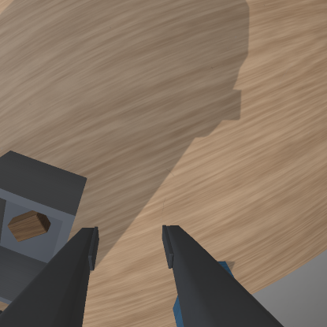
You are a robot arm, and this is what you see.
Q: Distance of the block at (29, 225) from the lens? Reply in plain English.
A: The distance from the camera to the block at (29, 225) is 210 millimetres.
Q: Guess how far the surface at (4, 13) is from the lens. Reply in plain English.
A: The camera is separated from the surface at (4, 13) by 166 millimetres.
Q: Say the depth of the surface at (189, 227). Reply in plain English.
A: The distance between the lens and the surface at (189, 227) is 265 millimetres.
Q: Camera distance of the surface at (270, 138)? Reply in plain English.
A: The estimated depth of the surface at (270, 138) from the camera is 250 millimetres.
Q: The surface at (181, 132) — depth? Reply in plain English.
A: Measured from the camera, the surface at (181, 132) is 231 millimetres away.
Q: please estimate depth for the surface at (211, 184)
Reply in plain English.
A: Along the camera's viewing axis, the surface at (211, 184) is 253 millimetres out.
